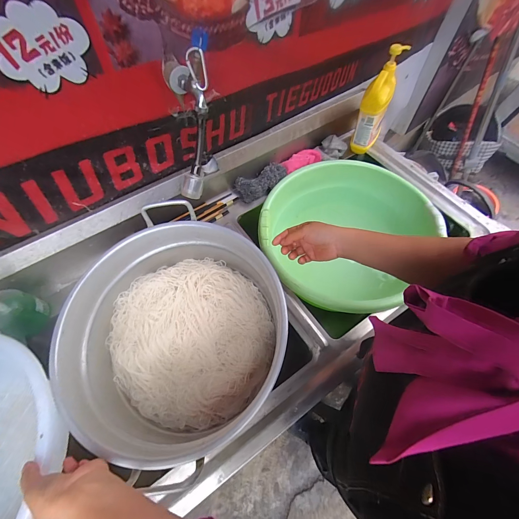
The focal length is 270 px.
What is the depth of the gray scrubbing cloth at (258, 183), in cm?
77.9
